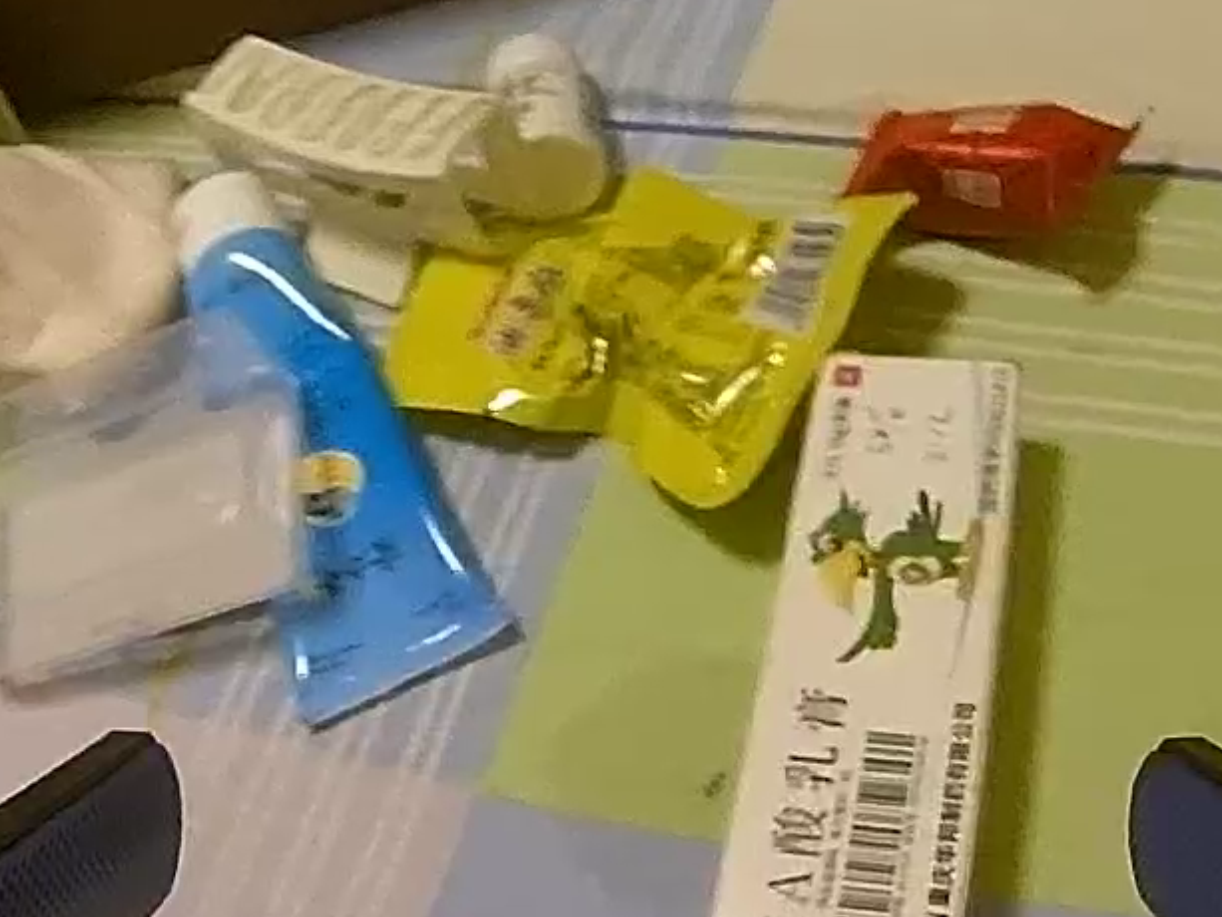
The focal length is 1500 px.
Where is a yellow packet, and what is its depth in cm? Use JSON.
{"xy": [674, 321], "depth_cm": 30.7}
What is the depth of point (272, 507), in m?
0.31
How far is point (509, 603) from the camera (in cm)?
29.2
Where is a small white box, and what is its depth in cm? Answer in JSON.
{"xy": [840, 898], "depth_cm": 22.0}
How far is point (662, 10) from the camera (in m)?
0.39
